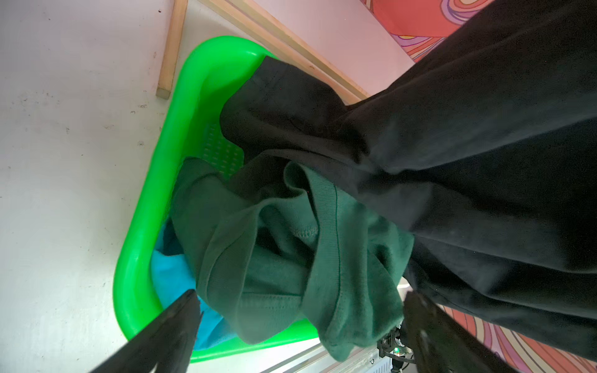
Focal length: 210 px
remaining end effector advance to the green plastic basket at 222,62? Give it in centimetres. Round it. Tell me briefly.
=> 16 centimetres.
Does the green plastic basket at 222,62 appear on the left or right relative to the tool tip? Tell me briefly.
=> Looks like left.
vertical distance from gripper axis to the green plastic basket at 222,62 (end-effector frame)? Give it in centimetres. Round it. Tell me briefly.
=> Shift 9 centimetres up to line up.
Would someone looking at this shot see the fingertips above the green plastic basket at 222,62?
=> No.
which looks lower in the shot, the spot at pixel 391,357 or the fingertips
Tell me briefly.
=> The spot at pixel 391,357 is lower in the shot.
